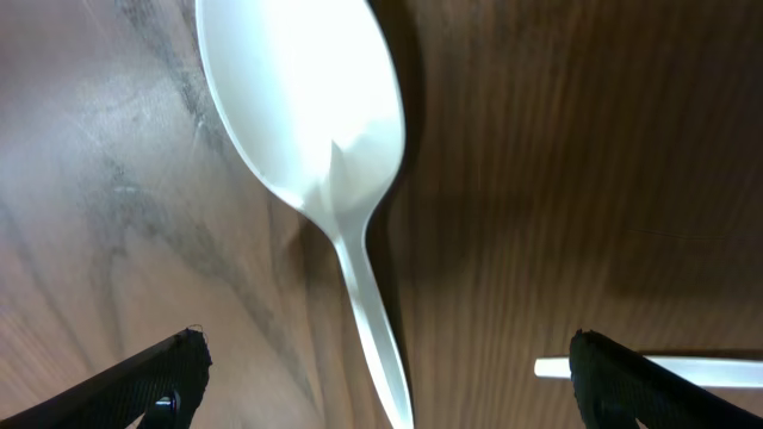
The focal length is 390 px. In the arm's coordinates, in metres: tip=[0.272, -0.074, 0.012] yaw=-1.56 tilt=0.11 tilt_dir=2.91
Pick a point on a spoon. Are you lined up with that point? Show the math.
Spoon: at (298, 63)
Where the gripper would land: (383, 288)
Error right in the image ~ -0.018 m
Error up in the image ~ 0.063 m
Image right, in the arm's axes = (cos(yaw), sin(yaw)) = (cos(-1.56), sin(-1.56)) = (0.011, -1.000)
Image up, in the arm's axes = (-sin(yaw), cos(yaw)) = (1.000, 0.011)
Move = error right * image right + error up * image up = -0.018 * (0.011, -1.000) + 0.063 * (1.000, 0.011) = (0.063, 0.019) m
Target = tip + move = (0.272, -0.074) + (0.063, 0.019) = (0.335, -0.055) m
Distance to move = sqrt(0.063**2 + 0.019**2) = 0.066 m
Lined up (within 0.02 m)? 0.066 >= 0.02, so no
